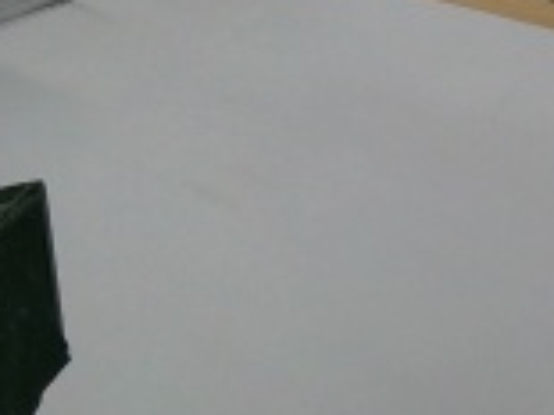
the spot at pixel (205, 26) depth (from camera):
40.4 centimeters.
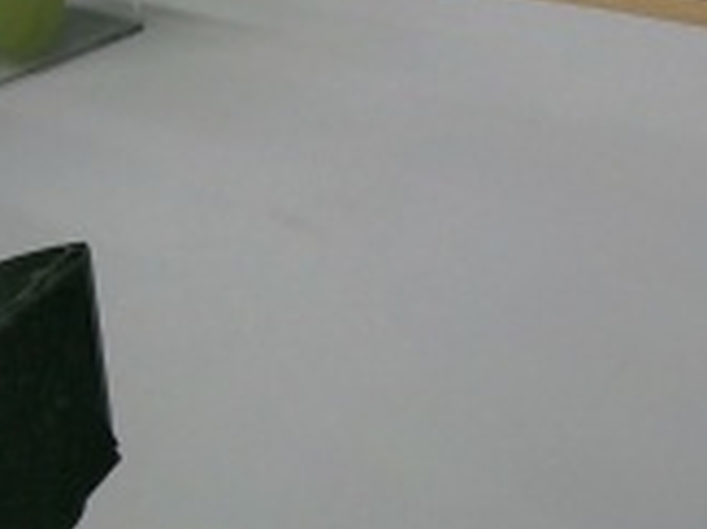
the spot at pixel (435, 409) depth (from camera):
22.5 centimeters.
